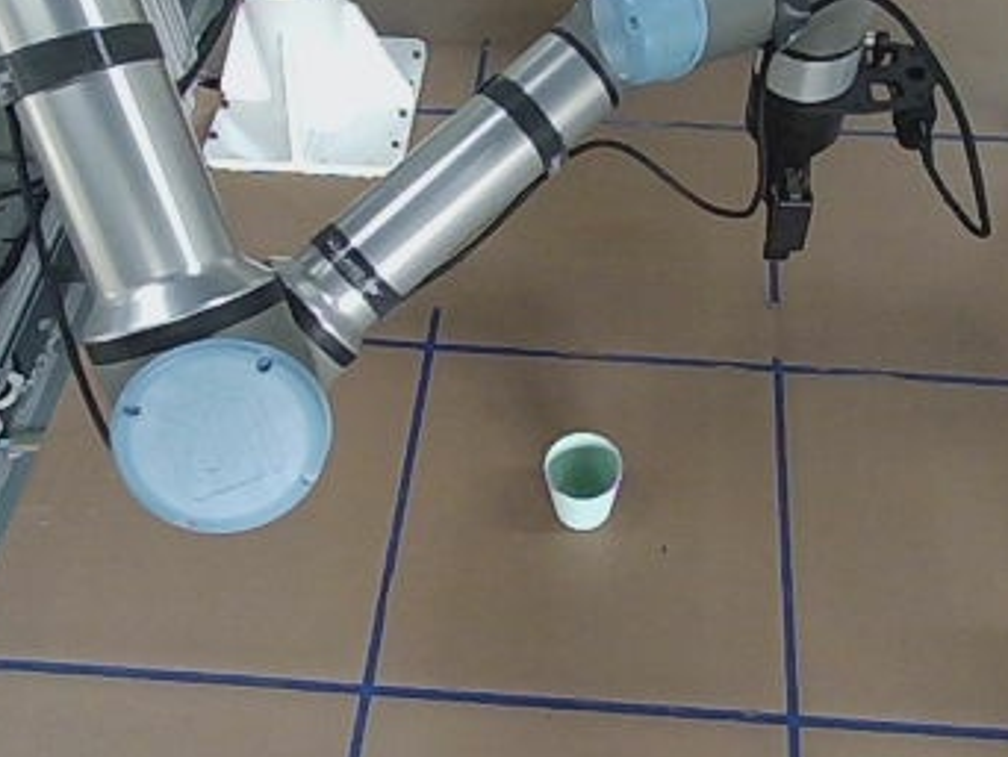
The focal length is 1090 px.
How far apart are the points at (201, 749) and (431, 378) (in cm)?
45.2
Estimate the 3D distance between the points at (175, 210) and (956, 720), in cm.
81.2
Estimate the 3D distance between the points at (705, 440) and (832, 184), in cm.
43.4
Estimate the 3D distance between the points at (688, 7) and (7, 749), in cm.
87.4
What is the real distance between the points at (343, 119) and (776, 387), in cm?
67.4
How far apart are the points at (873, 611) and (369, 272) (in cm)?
60.9
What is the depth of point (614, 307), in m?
1.288
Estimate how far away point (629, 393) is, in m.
1.220
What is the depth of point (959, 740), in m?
0.996
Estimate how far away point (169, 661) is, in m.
1.039
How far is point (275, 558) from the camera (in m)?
1.100
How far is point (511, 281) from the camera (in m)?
1.308
